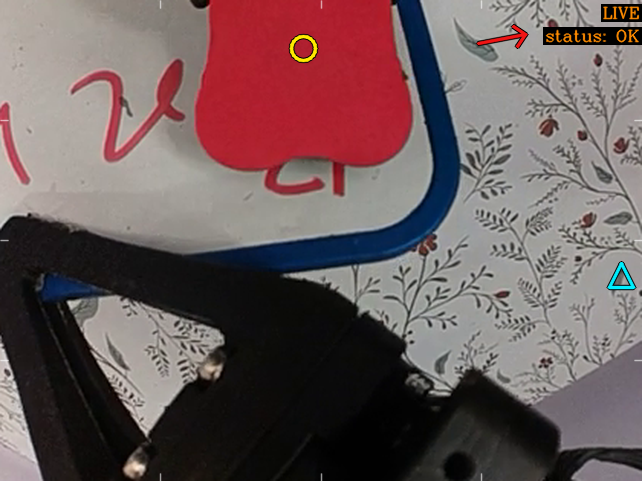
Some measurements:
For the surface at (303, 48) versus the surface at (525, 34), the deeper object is the surface at (525, 34).
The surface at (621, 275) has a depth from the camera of 0.351 m.
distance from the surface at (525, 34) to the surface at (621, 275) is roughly 0.209 m
